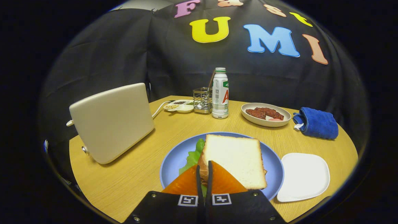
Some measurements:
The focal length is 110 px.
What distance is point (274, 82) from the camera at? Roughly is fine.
Along the camera's viewing axis, point (274, 82) is 0.56 m out.
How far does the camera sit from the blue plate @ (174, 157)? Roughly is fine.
The blue plate @ (174, 157) is at a depth of 0.18 m.
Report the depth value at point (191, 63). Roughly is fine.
The range from the camera to point (191, 63) is 0.76 m.
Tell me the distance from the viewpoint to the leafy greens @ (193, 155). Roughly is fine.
Measured from the camera, the leafy greens @ (193, 155) is 0.18 m away.
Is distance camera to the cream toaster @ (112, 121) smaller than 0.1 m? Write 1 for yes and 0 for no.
0
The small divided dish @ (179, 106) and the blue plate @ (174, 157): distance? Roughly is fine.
In the real scene, the small divided dish @ (179, 106) and the blue plate @ (174, 157) are separated by 0.33 m, point to point.
